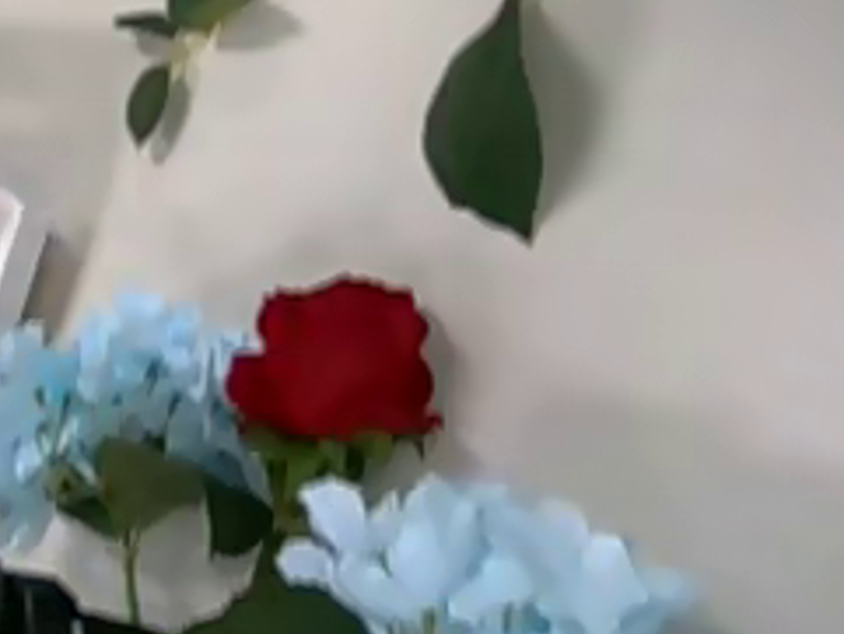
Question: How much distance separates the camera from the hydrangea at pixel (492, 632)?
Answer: about 15.8 inches

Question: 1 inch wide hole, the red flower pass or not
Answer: no

